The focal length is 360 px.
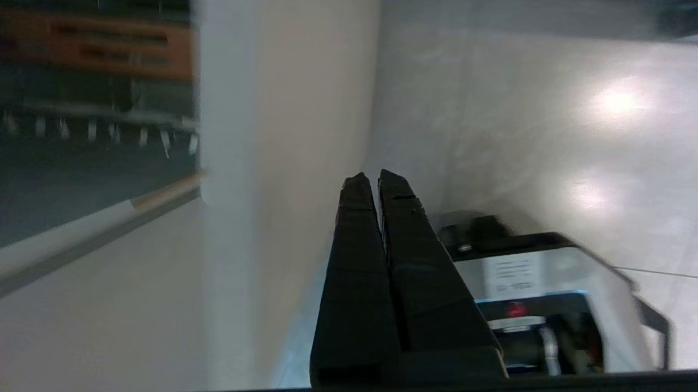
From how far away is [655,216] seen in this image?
2.799ft

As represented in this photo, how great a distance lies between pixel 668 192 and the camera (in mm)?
828

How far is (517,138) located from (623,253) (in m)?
0.421

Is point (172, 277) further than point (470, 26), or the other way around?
point (470, 26)

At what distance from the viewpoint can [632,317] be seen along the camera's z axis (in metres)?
0.674

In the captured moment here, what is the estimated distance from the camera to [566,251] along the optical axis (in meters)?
0.645

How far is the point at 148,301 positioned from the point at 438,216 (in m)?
0.724

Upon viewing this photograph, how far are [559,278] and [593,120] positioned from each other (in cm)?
39.7

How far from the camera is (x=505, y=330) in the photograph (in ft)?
2.338

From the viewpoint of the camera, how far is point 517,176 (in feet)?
2.841

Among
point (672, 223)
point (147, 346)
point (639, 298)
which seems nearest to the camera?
point (147, 346)

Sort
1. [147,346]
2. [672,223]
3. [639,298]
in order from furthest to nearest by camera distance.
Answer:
[672,223] > [639,298] > [147,346]

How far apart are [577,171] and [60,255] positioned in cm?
96.5

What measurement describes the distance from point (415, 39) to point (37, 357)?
80.8 cm

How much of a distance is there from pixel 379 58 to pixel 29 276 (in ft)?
2.466

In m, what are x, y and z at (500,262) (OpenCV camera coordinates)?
(0.283, 0.115, 0.661)

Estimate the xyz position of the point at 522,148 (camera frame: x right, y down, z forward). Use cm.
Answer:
(41.5, -12.5, 84.3)

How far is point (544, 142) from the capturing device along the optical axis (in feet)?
2.730

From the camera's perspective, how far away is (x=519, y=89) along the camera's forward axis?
2.625 feet

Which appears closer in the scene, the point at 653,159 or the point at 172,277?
the point at 172,277

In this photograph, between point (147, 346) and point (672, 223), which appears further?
point (672, 223)

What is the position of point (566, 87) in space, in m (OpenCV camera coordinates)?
(0.487, -0.255, 0.788)

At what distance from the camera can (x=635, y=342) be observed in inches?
26.95
